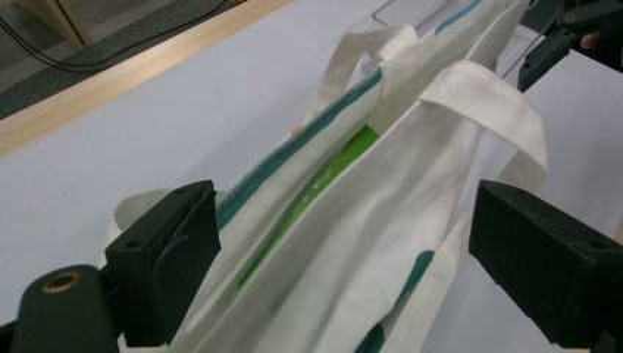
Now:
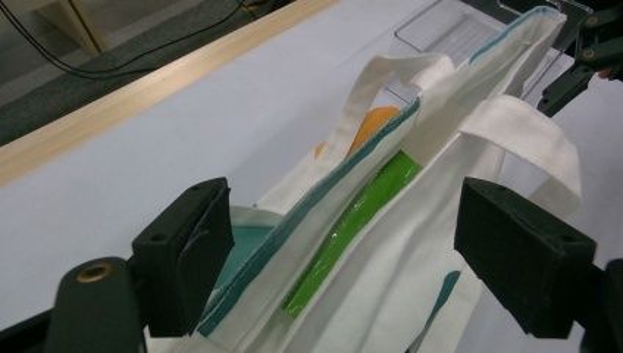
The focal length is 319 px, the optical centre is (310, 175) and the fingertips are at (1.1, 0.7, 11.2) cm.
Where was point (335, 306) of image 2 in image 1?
[292, 281]
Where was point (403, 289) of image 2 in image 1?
[372, 267]
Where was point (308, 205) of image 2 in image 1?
[260, 177]
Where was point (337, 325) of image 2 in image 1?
[295, 301]
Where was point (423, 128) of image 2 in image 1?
[391, 103]
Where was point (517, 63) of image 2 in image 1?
[485, 33]
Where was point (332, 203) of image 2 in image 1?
[289, 176]
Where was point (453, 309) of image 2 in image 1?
[427, 290]
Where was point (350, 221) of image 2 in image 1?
[310, 195]
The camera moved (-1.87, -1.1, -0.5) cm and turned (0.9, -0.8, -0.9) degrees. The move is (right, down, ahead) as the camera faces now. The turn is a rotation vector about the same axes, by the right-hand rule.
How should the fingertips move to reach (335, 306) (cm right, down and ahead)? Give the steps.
Match in image 1: (292, 281)
Lens distortion: small
Without the rotation = (292, 281) rotated by (-0.9, 0.8, 0.9) degrees = (295, 286)
Disparity in x = 295 − 335 = -40 px
Pixels from centre = 295 − 310 = -15 px
Depth = (focal length × move right − pixels from centre × move ahead) ÷ disparity = (319 × (-1.87) − (-15) × (-0.5)) ÷ (-40) = (-596.53 − 7.5) ÷ (-40) = -604.03 ÷ (-40) = 15.1 cm
Right of the camera = (x − centre x) × depth ÷ focal length = (335 − 310) × 15.1 ÷ 319 = 1.2 cm
Down from the camera = (y − centre y) × depth ÷ focal length = (306 − 175) × 15.1 ÷ 319 = 6.2 cm
Offset = (right, down, depth) − fingertips = (1.2, 6.2, 15.1) − (1.1, 0.7, 11.2) = (0.1, 5.5, 3.9) cm
Between the fingers? no
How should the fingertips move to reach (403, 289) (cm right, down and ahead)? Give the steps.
Match in image 1: (372, 267)
Lens distortion: small
Without the rotation = (372, 267) rotated by (-0.9, 0.8, 0.9) degrees = (375, 274)
Disparity in x = 375 − 403 = -28 px
Pixels from centre = 375 − 310 = 65 px
Depth = (focal length × move right − pixels from centre × move ahead) ÷ disparity = (319 × (-1.87) − 65 × (-0.5)) ÷ (-28) = (-596.53 − (-32.5)) ÷ (-28) = -564.03 ÷ (-28) = 20.1 cm
Right of the camera = (x − centre x) × depth ÷ focal length = (403 − 310) × 20.1 ÷ 319 = 5.9 cm
Down from the camera = (y − centre y) × depth ÷ focal length = (289 − 175) × 20.1 ÷ 319 = 7.2 cm
Offset = (right, down, depth) − fingertips = (5.9, 7.2, 20.1) − (1.1, 0.7, 11.2) = (4.8, 6.5, 8.9) cm
Between the fingers? no
